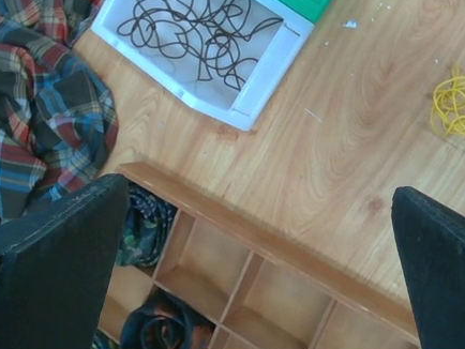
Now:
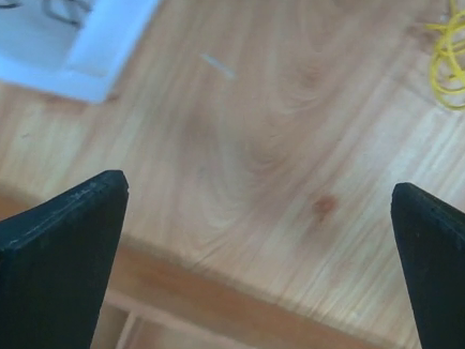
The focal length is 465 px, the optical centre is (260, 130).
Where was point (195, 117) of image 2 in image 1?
[299, 144]
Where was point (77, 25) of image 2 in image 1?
[239, 89]
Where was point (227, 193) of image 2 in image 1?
[315, 193]
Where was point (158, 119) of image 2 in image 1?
[277, 145]
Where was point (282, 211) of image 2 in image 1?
[348, 207]
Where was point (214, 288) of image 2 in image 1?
[303, 253]
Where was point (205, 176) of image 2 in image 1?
[302, 181]
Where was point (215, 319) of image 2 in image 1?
[300, 265]
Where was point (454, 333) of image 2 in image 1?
on the gripper
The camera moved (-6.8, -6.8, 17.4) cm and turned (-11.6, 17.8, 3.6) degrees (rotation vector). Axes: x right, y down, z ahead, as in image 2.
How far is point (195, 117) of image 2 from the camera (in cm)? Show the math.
Same point in image 1: (299, 144)
Lens distortion: small
With the camera's turn undone = (299, 144) rotated by (11.6, -17.8, -3.6) degrees = (149, 50)
Disparity in y = 50 - 117 = -67 px
Pixels from centre = 50 - 130 = -80 px
Depth = (focal length × move down - pixels from centre × move ahead) / disparity = (465 × (-6.8) - (-80) × 17.4) / (-67) = (-3162 - (-1392)) / (-67) = -1770 / (-67) = 26.4 cm
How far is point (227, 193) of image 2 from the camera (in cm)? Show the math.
Same point in image 1: (315, 193)
Lens distortion: small
With the camera's turn undone = (315, 193) rotated by (11.6, -17.8, -3.6) degrees = (170, 99)
Disparity in y = 99 - 193 = -94 px
Pixels from centre = 99 - 130 = -31 px
Depth = (focal length × move down - pixels from centre × move ahead) / disparity = (465 × (-6.8) - (-31) × 17.4) / (-94) = (-3162 - (-539.4)) / (-94) = -2622.6 / (-94) = 27.9 cm
